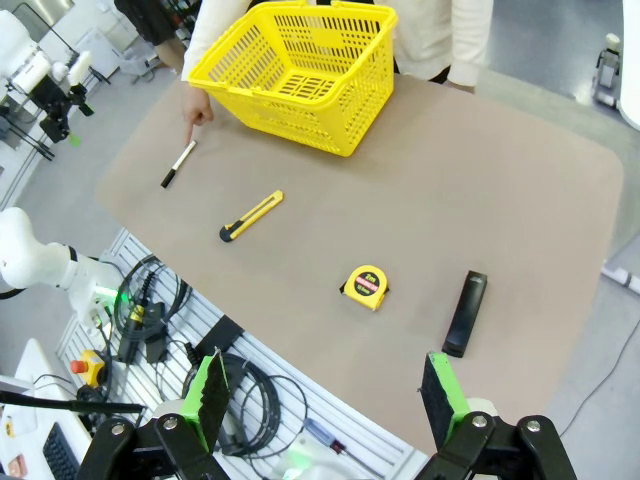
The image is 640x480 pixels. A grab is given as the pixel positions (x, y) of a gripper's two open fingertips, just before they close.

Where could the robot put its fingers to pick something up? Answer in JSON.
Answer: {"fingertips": [[448, 310], [482, 320]]}

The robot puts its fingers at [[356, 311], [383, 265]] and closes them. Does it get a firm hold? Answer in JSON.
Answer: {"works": true}

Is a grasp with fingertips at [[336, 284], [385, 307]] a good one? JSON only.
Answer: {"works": true}

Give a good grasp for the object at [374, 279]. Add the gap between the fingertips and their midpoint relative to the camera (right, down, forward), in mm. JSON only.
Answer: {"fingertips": [[353, 307], [378, 264]], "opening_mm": 76, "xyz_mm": [70, 58, 553]}

